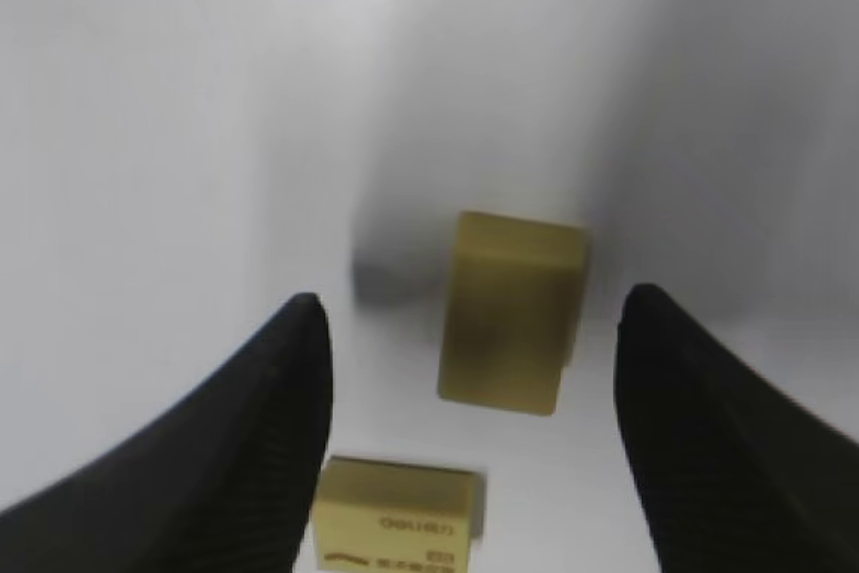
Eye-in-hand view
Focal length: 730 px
- I need to line up with the printed eraser at pixel [401, 519]. How far sideways in cm?
= left 1.5
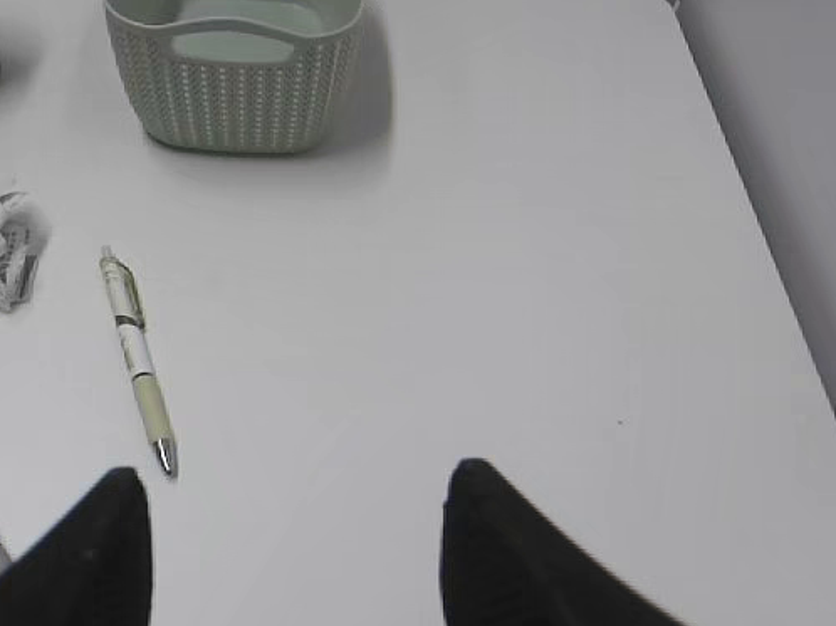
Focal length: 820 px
- I need to line up with the basket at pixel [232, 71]. How far sideways in cm?
= left 3.1
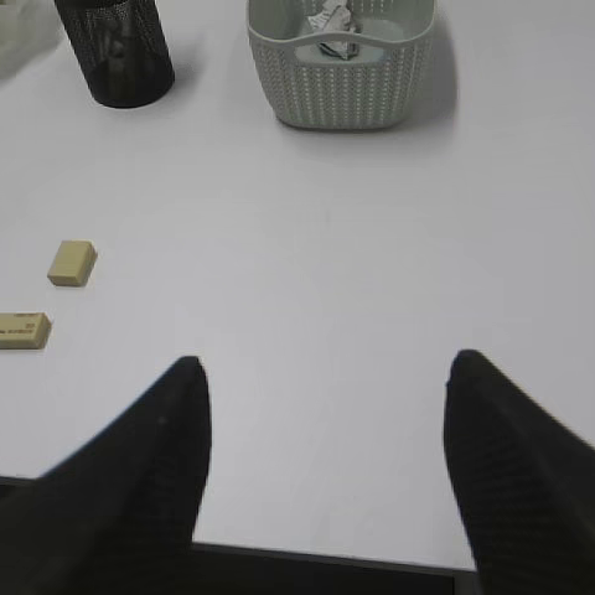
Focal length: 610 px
- I need to line up with the erasers. How far sideways in cm?
= left 17.3
